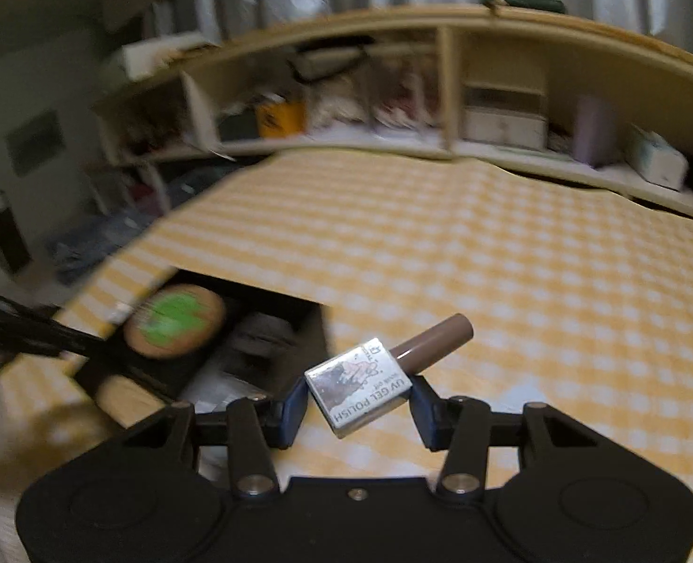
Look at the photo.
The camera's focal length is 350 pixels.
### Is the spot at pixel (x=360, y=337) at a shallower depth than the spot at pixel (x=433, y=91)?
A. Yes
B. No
A.

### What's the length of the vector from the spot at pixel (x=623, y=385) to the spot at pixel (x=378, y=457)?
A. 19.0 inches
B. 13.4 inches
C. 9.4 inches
C.

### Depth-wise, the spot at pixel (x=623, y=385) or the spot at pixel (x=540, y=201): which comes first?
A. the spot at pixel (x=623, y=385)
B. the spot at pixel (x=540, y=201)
A.

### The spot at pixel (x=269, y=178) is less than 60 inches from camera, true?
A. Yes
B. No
A.

